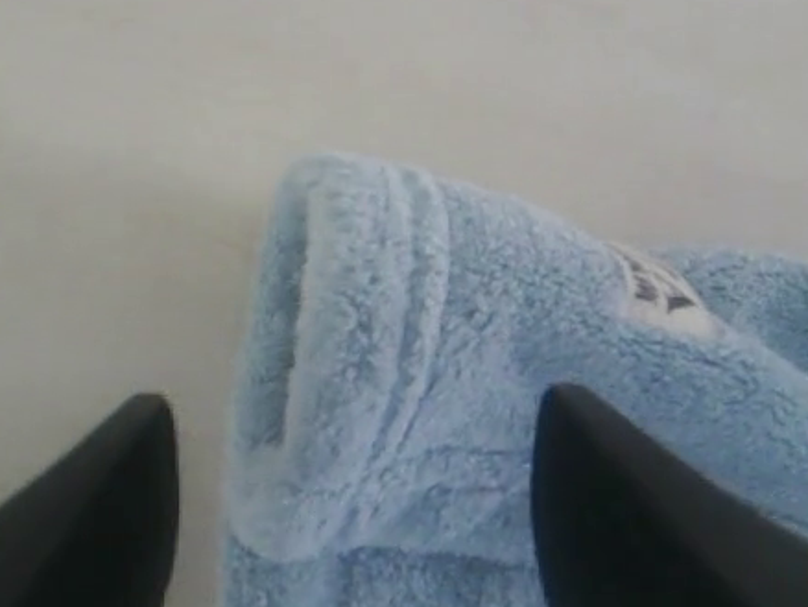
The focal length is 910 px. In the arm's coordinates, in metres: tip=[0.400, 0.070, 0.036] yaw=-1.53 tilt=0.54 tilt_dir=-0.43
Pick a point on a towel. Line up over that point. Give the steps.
Towel: pixel (397, 482)
Spot straight below the gripper: (343, 484)
Gap right in the image ~ 0.011 m
Gap up in the image ~ -0.001 m
Image right, in the arm's axes = (cos(yaw), sin(yaw)) = (cos(-1.53), sin(-1.53)) = (0.041, -0.999)
Image up, in the arm's axes = (-sin(yaw), cos(yaw)) = (0.999, 0.041)
Move = gap right * image right + gap up * image up = 0.011 * (0.041, -0.999) + (-0.001) * (0.999, 0.041) = (-0.001, -0.011) m
Target = tip + move = (0.400, 0.070) + (-0.001, -0.011) = (0.399, 0.059) m
Distance to move = sqrt((-0.001)**2 + (-0.011)**2) = 0.011 m
Already lined up (within 0.02 m)? 0.011 < 0.02, so yes
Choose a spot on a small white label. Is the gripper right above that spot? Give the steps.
Small white label: pixel (657, 290)
Spot straight below the gripper: (343, 484)
Gap right in the image ~ 0.053 m
Gap up in the image ~ 0.030 m
Image right, in the arm's axes = (cos(yaw), sin(yaw)) = (cos(-1.53), sin(-1.53)) = (0.041, -0.999)
Image up, in the arm's axes = (-sin(yaw), cos(yaw)) = (0.999, 0.041)
Move = gap right * image right + gap up * image up = 0.053 * (0.041, -0.999) + 0.030 * (0.999, 0.041) = (0.032, -0.052) m
Target = tip + move = (0.400, 0.070) + (0.032, -0.052) = (0.432, 0.018) m
Distance to move = sqrt(0.032**2 + (-0.052)**2) = 0.061 m
Lined up (within 0.02 m)? 0.061 >= 0.02, so no
